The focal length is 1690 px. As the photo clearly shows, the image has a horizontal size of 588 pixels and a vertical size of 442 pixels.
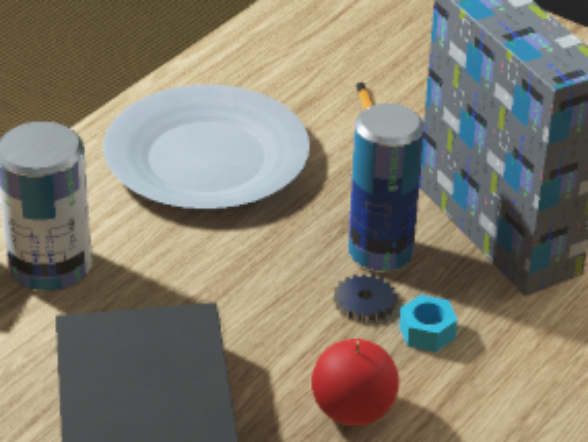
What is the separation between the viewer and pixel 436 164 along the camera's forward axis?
55.09 inches

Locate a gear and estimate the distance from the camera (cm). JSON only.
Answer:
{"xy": [360, 290], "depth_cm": 132.6}

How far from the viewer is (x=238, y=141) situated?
1.478 m

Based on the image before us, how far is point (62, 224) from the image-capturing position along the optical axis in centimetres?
128.7

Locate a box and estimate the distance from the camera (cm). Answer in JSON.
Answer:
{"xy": [145, 412], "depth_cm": 117.1}

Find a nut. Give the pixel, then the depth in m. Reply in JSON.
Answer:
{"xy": [434, 331], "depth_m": 1.273}

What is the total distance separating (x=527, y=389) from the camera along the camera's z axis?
1256mm

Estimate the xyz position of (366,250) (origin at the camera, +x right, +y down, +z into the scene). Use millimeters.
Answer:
(57, 24, 1340)

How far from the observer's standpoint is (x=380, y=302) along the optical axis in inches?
51.78

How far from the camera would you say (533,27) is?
1271 mm

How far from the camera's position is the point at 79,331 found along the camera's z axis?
123.2 cm

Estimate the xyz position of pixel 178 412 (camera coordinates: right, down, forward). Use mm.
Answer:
(-80, 132, 1172)

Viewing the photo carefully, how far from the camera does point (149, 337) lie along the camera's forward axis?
1228 mm

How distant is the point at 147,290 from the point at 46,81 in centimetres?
149.0
